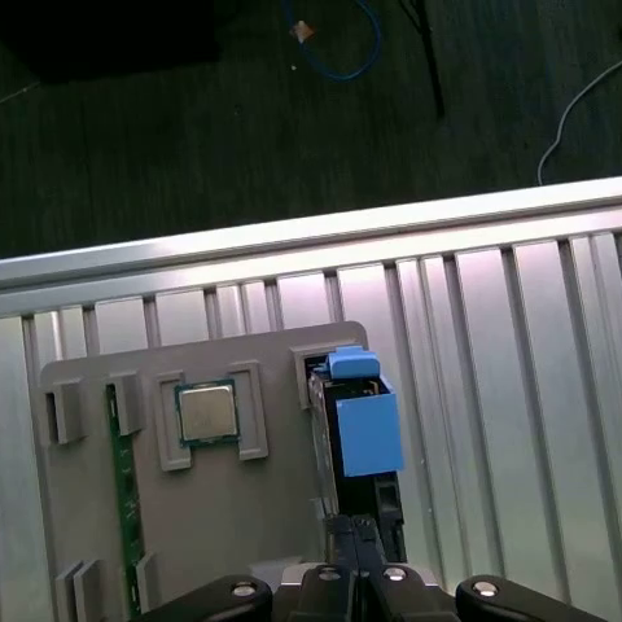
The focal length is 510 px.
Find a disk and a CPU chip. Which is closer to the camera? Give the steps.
Disk: pixel (366, 433), depth ~ 17.3 cm
CPU chip: pixel (209, 412), depth ~ 30.7 cm
Comparison: 17.3 < 30.7
Answer: disk
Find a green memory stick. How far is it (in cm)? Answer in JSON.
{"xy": [122, 507], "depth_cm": 29.2}
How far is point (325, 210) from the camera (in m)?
1.165
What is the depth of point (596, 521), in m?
0.331
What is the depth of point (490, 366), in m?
0.336
